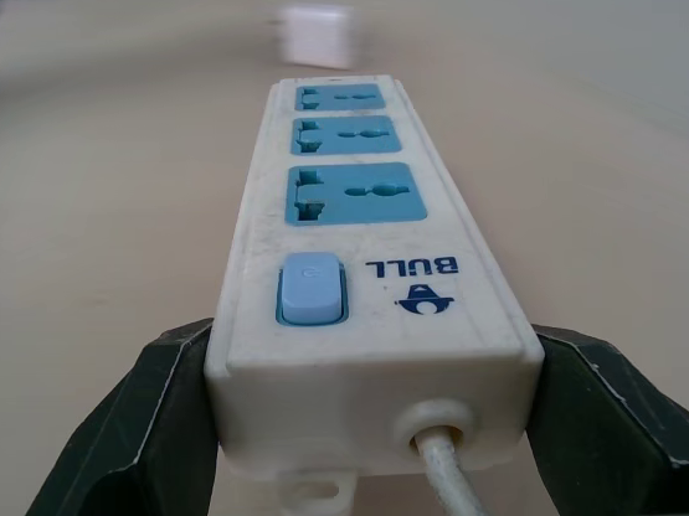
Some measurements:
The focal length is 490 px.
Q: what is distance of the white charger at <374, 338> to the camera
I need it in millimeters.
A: 81 millimeters
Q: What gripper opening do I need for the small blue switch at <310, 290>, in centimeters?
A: 1.1 centimeters
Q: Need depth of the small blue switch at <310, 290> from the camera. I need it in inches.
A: 3.4 inches
